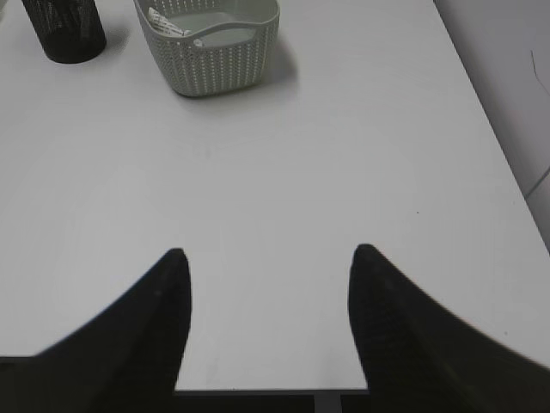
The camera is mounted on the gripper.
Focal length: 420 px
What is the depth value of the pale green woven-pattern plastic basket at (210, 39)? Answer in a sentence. It's about 46 centimetres away.
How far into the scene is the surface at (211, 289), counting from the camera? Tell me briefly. Estimated at 35 centimetres.
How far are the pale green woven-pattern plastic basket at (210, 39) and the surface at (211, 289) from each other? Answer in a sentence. They're about 27 centimetres apart.
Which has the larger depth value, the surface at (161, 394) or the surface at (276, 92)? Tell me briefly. Probably the surface at (276, 92).
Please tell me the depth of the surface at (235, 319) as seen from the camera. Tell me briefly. Around 34 centimetres.
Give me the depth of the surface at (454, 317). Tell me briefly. About 8 centimetres.
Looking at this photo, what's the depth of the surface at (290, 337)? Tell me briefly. 33 centimetres, roughly.
